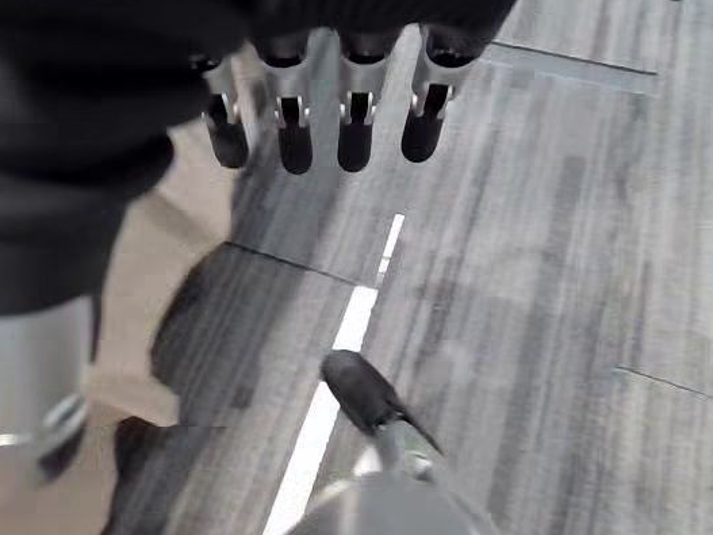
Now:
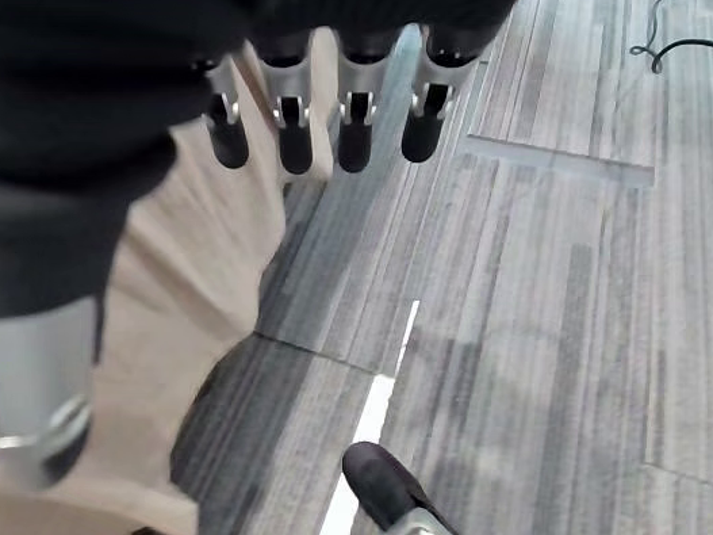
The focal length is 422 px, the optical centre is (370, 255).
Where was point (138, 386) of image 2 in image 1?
[117, 294]
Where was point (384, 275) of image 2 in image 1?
[368, 190]
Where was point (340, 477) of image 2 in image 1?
[320, 379]
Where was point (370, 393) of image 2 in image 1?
[351, 302]
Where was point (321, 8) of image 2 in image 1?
on the gripper
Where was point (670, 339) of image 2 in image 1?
on the gripper
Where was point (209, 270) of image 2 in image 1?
[184, 180]
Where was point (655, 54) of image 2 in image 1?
on the gripper
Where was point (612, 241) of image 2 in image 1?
on the gripper
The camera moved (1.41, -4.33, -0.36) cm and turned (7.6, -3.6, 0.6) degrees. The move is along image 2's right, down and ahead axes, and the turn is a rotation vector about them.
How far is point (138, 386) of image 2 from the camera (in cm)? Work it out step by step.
In image 1: (117, 294)
Lens distortion: small
With the camera's turn undone = (117, 294) rotated by (-7.6, 3.6, -0.6) degrees = (148, 352)
Disparity in y = 352 − 386 = -34 px
Pixels from centre = 352 − 255 = 97 px
Depth = (focal length × move down − pixels from centre × move ahead) ÷ disparity = (422 × (-4.33) − 97 × (-0.36)) ÷ (-34) = (-1827.26 − (-34.92)) ÷ (-34) = -1792.34 ÷ (-34) = 52.7 cm
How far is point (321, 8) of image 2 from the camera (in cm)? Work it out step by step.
In image 1: it moves with the camera, so can't triangulate
Estimated depth ≈ 7.4 cm
